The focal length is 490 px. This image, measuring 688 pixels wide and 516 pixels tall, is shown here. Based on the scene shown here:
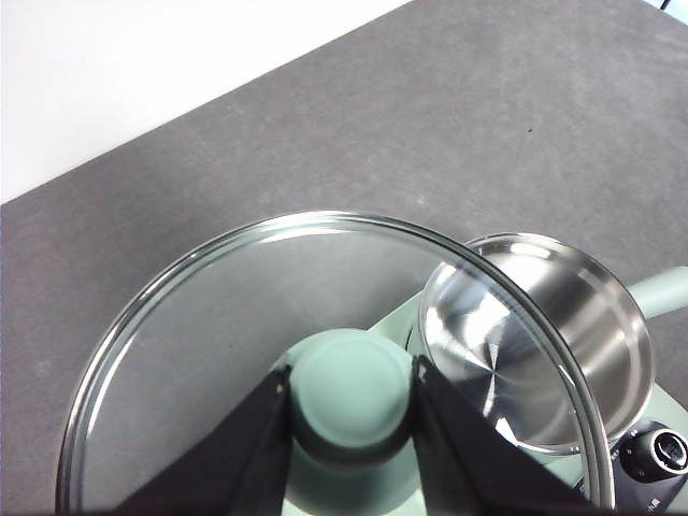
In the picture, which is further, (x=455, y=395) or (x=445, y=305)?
(x=445, y=305)

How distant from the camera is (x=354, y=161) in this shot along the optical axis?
0.584m

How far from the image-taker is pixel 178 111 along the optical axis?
0.602 meters

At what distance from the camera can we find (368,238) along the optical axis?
0.179 meters

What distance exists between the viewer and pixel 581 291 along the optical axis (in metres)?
0.352

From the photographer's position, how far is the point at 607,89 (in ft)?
2.192

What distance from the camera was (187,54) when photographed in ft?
1.811

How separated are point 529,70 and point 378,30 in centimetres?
22.1

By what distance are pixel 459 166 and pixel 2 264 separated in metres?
0.504

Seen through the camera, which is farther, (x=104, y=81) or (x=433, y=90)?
(x=433, y=90)

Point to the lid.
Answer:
(215, 321)

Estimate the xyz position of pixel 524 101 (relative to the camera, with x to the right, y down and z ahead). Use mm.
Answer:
(227, -208, 649)

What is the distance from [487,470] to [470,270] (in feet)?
0.349

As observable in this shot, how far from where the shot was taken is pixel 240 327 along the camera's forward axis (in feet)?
1.361

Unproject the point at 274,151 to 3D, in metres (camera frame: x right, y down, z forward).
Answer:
(-0.093, -0.129, 0.585)

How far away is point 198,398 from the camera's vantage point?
1.308 feet

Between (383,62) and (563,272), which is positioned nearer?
(563,272)

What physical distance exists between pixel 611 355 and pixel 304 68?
20.47 inches
